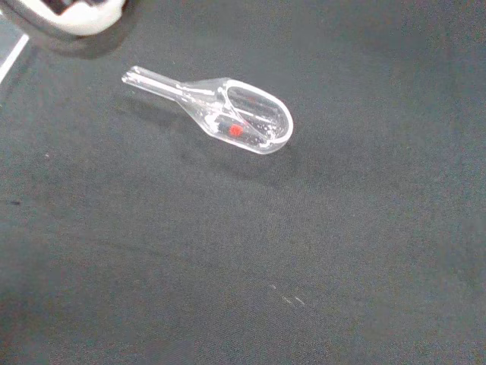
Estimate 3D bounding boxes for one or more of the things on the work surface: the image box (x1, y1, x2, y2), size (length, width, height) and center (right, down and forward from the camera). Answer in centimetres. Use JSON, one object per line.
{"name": "clear glass scoop", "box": [122, 66, 293, 154], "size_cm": [10.7, 3.1, 2.5], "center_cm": [-2.2, -4.8, 28.3]}

